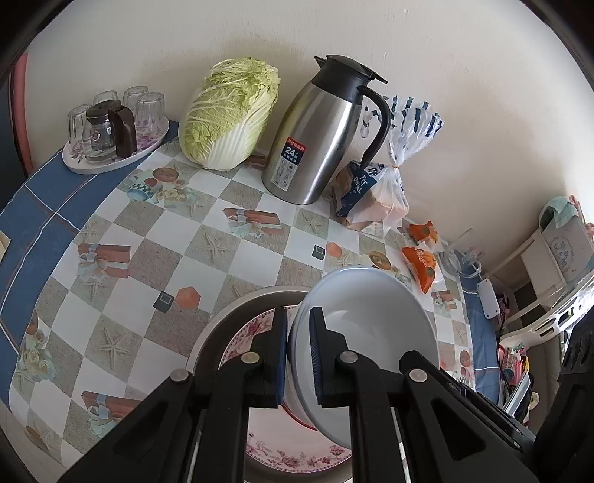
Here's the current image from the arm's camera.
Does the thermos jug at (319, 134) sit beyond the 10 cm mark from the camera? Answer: Yes
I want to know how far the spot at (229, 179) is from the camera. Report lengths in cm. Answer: Approximately 39.5 cm
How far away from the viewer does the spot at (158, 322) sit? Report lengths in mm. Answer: Approximately 223 mm
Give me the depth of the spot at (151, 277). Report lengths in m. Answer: Approximately 0.247 m
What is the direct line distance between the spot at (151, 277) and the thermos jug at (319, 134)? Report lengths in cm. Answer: Approximately 31.7 cm
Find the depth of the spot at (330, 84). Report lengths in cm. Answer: Approximately 26.4 cm
